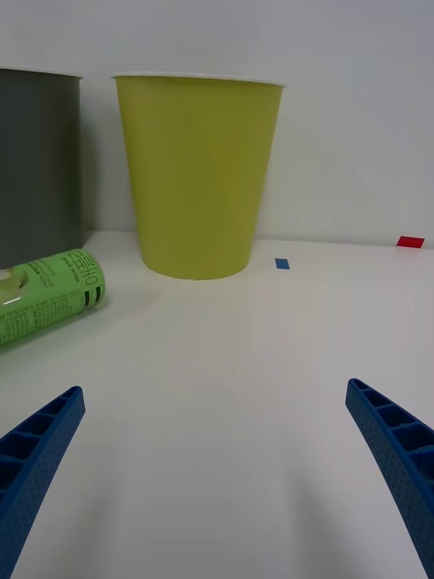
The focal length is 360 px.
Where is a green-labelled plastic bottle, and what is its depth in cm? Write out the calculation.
Pixel: (45, 295)
Opposite edges: (37, 260), (55, 323)
Size in the image = sqrt((55 - 37)**2 + (323 - 260)**2) = 66 px
Real size ~ 6.2 cm
Depth = focal length * real size / size in the image = 360 * 6.2 / 66 = 33.8 cm
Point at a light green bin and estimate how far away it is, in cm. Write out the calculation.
Pixel: (199, 172)
Opposite edges: (186, 279), (199, 78)
Size in the image = sqrt((199 - 186)**2 + (279 - 78)**2) = 201 px
Real size ~ 22.8 cm
Depth = focal length * real size / size in the image = 360 * 22.8 / 201 = 40.8 cm
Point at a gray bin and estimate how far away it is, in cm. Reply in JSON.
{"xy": [36, 163], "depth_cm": 41.5}
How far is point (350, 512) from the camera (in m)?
0.206
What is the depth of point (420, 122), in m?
0.525
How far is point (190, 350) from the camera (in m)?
0.333
